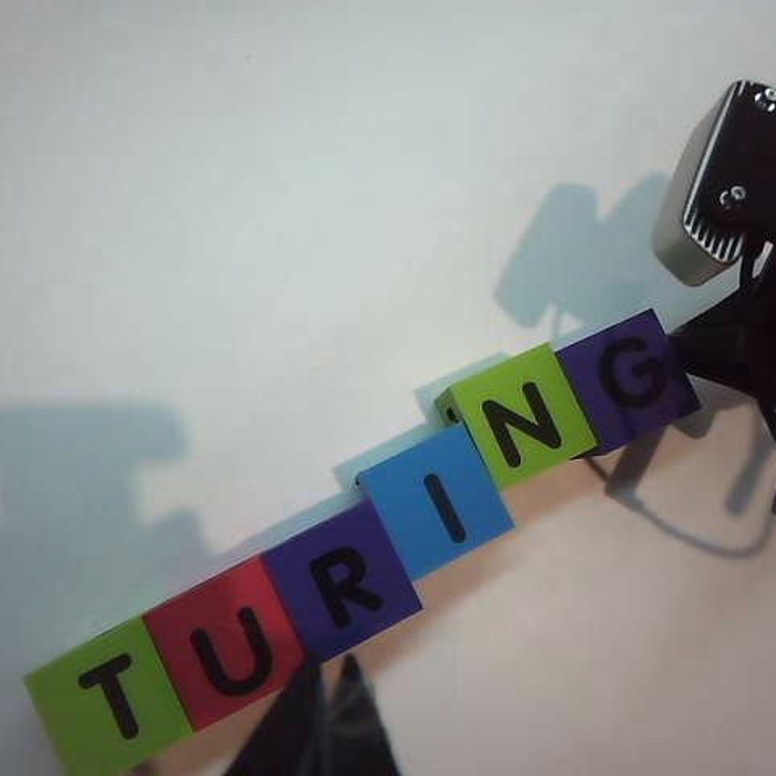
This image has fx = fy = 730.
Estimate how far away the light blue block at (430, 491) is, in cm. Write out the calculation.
True size ≈ 4.9 cm
Opposite edges: (409, 450), (463, 553)
Size in the image = √((463 − 409)² + (553 − 450)²) = 116 px
Depth = focal length × true size / size in the image = 730 × 4.9 / 116 = 30.8 cm
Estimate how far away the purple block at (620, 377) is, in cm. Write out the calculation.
True size ≈ 4.9 cm
Opposite edges: (598, 331), (646, 432)
Size in the image = √((646 − 598)² + (432 − 331)²) = 112 px
Depth = focal length × true size / size in the image = 730 × 4.9 / 112 = 31.9 cm
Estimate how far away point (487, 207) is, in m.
0.383
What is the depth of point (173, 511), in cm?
34.9
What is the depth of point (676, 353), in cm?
33.0
